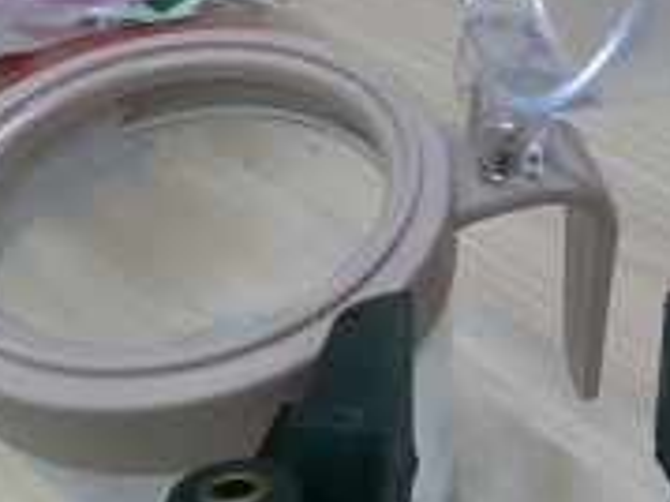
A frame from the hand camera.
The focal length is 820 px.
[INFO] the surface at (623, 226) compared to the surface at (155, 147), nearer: the surface at (155, 147)
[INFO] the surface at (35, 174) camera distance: 143 mm
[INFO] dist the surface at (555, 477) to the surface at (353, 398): 126 mm
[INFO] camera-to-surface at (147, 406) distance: 102 mm
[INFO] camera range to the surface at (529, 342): 209 mm
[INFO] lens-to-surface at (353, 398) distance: 72 mm
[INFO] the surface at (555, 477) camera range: 181 mm
